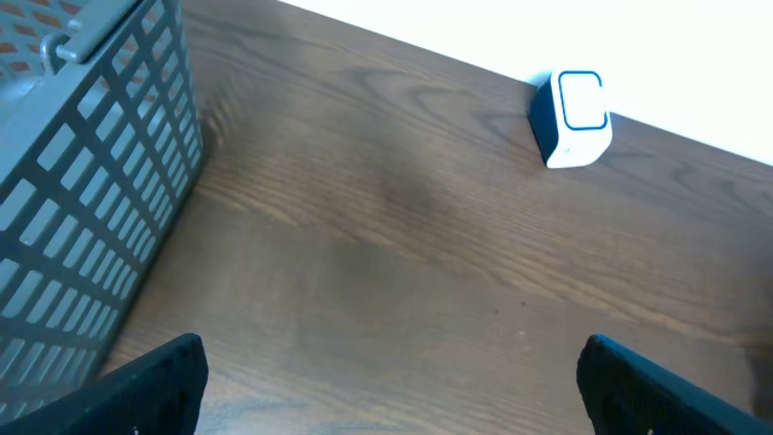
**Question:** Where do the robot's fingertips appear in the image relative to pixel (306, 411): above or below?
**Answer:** above

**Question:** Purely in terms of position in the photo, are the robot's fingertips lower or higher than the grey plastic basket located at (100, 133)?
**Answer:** lower

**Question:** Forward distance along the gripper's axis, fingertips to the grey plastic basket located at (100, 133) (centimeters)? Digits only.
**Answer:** 17

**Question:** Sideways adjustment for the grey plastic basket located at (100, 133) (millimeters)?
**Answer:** left 177

